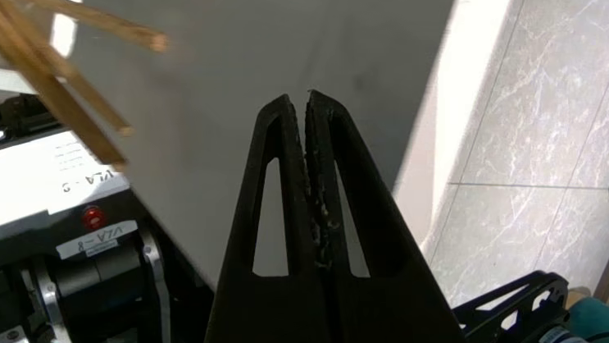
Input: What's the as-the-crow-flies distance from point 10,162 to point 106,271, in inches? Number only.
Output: 10.0
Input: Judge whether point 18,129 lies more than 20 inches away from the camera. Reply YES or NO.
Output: YES
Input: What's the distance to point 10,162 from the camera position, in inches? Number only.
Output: 22.6
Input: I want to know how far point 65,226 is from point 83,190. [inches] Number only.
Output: 2.5
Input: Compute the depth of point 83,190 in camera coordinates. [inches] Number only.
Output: 25.3
